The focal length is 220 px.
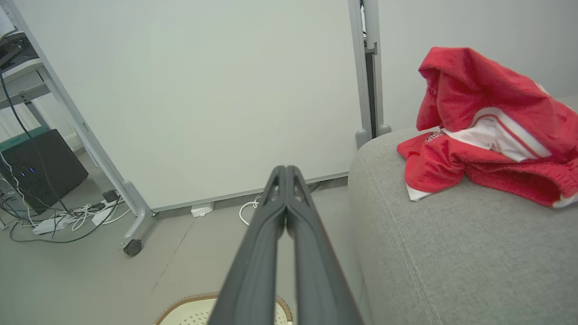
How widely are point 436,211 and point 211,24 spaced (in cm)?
69.4

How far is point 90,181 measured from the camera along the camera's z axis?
1815mm

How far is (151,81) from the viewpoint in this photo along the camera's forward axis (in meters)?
0.702

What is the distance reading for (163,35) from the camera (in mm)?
635

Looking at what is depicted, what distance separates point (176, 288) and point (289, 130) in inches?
24.50

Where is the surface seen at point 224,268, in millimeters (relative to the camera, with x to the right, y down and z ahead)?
(-197, 343, 700)

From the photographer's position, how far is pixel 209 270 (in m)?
0.709

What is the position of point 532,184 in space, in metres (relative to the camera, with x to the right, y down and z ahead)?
(0.255, 0.024, 0.214)

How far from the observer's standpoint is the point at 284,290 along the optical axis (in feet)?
1.908

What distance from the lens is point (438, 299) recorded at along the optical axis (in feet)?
0.632

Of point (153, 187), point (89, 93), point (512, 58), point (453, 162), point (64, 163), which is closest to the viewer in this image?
point (453, 162)

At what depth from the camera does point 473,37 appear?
59.8 cm

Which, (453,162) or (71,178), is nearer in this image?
(453,162)

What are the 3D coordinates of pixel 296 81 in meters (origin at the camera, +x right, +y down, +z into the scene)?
(0.030, -0.248, 0.685)

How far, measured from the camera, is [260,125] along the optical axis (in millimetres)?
764

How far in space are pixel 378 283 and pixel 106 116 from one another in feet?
3.135

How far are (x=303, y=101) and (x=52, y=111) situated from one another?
8.342 ft

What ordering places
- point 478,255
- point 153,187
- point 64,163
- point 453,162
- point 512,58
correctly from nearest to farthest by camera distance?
point 478,255 < point 453,162 < point 512,58 < point 153,187 < point 64,163

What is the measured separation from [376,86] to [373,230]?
0.519m

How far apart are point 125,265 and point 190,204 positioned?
12.56 inches

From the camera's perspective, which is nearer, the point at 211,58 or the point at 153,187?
the point at 211,58

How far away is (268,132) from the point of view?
773mm

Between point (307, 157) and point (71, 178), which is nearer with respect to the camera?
point (307, 157)
